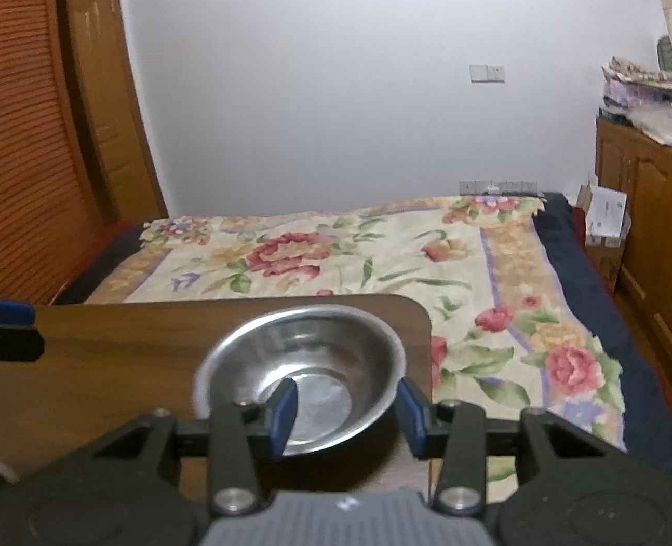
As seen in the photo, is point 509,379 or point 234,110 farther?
point 234,110

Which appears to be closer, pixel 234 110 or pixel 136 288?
pixel 136 288

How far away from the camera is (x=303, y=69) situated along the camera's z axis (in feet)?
5.517

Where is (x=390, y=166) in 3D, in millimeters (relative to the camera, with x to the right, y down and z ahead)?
(270, -535, 1855)

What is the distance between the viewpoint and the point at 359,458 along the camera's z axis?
0.638 ft

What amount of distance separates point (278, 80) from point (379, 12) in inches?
23.69

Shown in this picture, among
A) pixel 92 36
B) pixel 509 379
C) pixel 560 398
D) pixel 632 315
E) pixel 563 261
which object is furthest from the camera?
pixel 92 36

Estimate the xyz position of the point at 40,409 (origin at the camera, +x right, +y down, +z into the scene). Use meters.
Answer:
(-0.274, 0.119, 0.257)

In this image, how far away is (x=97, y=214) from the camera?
1.148m

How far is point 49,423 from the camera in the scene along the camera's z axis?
0.787 ft

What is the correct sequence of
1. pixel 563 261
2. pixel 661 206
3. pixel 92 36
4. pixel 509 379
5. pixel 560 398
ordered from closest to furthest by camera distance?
pixel 560 398 < pixel 509 379 < pixel 563 261 < pixel 661 206 < pixel 92 36

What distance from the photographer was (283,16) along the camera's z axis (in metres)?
1.552

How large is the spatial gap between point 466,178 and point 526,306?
1273mm

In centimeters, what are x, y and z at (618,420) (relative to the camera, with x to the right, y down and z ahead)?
(41.5, 21.0, 41.8)

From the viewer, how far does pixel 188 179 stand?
82.70 inches

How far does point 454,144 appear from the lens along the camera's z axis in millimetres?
1730

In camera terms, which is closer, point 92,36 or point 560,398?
point 560,398

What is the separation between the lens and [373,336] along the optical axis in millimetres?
235

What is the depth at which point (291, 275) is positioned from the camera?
94.7cm

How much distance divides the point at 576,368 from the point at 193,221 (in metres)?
1.290

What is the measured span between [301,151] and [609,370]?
1.720 m

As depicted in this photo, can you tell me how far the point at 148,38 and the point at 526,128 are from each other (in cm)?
208.0

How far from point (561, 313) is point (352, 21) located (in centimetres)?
157.8
